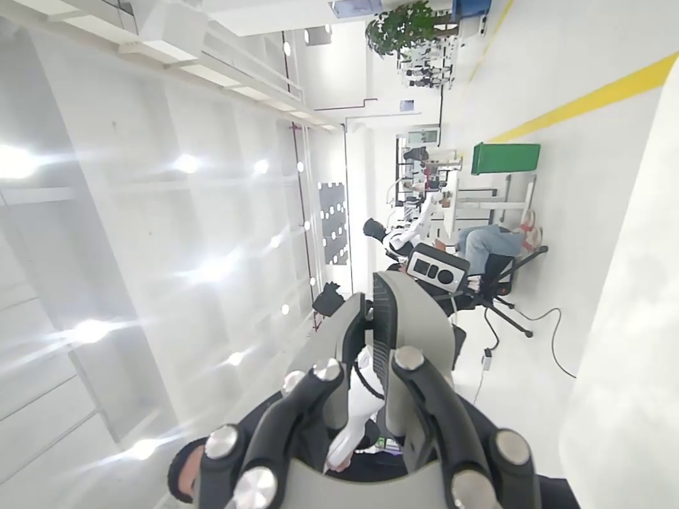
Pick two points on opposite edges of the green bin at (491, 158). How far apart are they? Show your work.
True size: about 50.3 cm
Opposite edges: (473, 159), (538, 159)
Apparent size = 538 - 473 = 65 px
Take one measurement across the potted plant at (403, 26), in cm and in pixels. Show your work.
True size: about 111.6 cm
Opposite edges: (367, 38), (440, 15)
Apparent size = sqrt((440 - 367)^2 + (38 - 15)^2) = 77 px
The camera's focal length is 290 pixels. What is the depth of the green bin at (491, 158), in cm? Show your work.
Distance from the camera = focal length * true size / apparent size = 290 * 50.3 / 65 = 224.4 cm
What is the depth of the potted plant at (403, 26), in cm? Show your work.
Distance from the camera = focal length * true size / apparent size = 290 * 111.6 / 77 = 420.3 cm
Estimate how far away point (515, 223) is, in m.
2.572
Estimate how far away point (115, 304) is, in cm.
388.1
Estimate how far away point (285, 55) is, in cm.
623.8
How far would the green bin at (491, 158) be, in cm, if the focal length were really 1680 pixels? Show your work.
Distance from the camera = focal length * true size / apparent size = 1680 * 50.3 / 65 = 1300.1 cm
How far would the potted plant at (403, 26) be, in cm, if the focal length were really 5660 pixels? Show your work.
Distance from the camera = focal length * true size / apparent size = 5660 * 111.6 / 77 = 8203.3 cm
